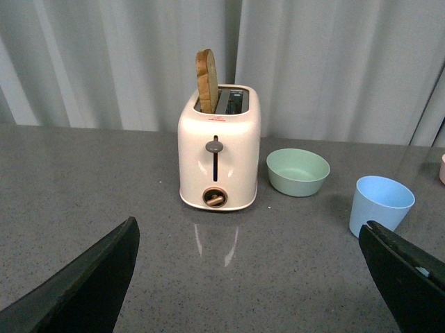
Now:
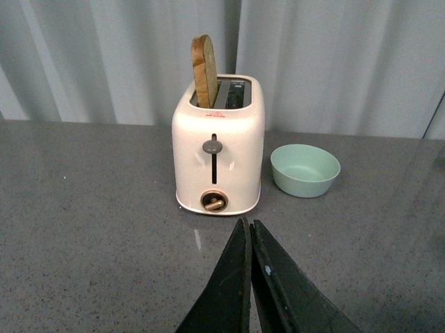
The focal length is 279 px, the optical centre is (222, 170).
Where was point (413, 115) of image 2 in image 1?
[399, 123]
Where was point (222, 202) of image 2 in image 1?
[222, 198]
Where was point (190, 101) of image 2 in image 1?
[194, 107]
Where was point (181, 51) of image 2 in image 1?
[184, 63]
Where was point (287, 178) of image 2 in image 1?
[281, 178]
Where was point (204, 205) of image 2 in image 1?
[206, 201]
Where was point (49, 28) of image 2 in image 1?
[64, 41]
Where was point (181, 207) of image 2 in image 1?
[184, 203]
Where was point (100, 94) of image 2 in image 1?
[108, 102]
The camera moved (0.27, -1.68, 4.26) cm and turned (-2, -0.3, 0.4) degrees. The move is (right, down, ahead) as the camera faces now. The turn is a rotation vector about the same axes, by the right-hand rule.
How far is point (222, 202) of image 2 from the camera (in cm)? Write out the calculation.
Match in image 1: (222, 198)
Lens distortion: small
Without the rotation = (222, 198) rotated by (2, 0.3, -0.4) degrees = (224, 188)
Disparity in y = 188 - 202 = -14 px
Pixels from centre = 188 - 170 = 18 px
Depth = (focal length · move down - pixels from centre · move ahead) / disparity = (279 · (-1.68) - 18 · 4.26) / (-14) = (-468.72 - 76.68) / (-14) = -545.4 / (-14) = 39.0 cm
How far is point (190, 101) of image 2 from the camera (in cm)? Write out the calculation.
Match in image 1: (194, 107)
Lens distortion: small
Without the rotation = (194, 107) rotated by (2, 0.3, -0.4) degrees = (195, 97)
Disparity in x = 195 - 190 = 5 px, too small to triangulate
Depth by eye ≈ 39.6 cm
